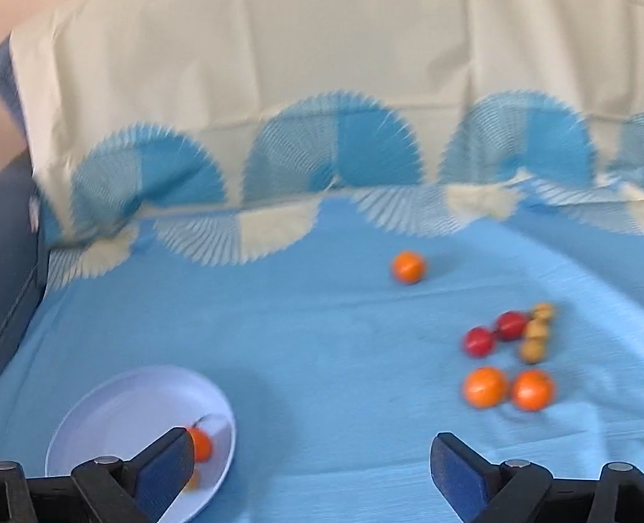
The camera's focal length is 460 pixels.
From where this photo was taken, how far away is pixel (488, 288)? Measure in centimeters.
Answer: Pixel (488, 288) sits about 51.4 centimeters away.
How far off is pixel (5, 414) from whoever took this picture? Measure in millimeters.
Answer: Its depth is about 432 millimeters.
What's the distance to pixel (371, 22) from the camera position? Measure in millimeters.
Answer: Roughly 598 millimeters from the viewpoint.
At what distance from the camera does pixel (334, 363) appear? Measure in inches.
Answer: I'd say 18.0 inches.
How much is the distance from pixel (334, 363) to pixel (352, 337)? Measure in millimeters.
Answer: approx 39 millimeters
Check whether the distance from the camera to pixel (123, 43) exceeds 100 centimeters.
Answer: Nope
